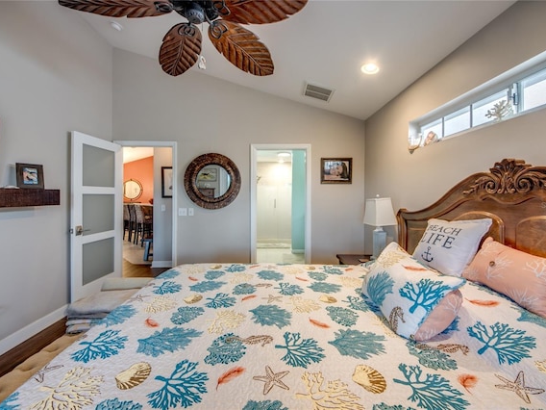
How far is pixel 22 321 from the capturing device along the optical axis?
2.03 metres

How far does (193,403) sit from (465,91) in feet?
7.93

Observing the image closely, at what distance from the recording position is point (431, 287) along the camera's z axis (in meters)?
1.04

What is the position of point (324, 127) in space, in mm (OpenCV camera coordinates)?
(740, -1114, 3391)

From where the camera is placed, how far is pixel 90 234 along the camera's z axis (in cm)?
277

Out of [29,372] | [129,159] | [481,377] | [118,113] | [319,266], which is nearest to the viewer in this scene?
[481,377]

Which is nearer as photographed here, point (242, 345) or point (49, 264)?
point (242, 345)

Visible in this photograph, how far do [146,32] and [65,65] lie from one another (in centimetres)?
93

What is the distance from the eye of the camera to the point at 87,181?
9.04 feet

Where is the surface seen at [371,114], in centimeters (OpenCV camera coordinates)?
(132, -122, 317)

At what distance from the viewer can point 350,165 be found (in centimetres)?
343

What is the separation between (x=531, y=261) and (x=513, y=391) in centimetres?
65

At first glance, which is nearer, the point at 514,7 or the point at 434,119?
the point at 514,7

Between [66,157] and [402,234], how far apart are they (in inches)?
142

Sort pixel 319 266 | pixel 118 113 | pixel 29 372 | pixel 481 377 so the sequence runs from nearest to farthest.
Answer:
pixel 481 377
pixel 29 372
pixel 319 266
pixel 118 113

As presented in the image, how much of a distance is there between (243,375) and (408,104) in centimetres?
274

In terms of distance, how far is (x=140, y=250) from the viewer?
17.3 feet

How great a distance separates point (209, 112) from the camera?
3310 mm

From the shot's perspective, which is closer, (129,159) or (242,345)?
(242,345)

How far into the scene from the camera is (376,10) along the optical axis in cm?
164

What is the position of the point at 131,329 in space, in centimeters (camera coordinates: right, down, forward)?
(-66, 58, 108)

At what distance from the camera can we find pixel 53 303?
2343 millimetres

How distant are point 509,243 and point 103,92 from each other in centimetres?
429
